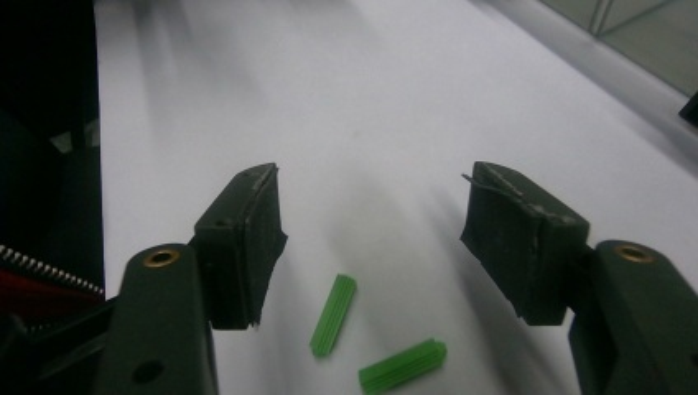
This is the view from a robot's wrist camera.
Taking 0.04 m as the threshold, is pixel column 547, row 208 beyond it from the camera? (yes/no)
yes
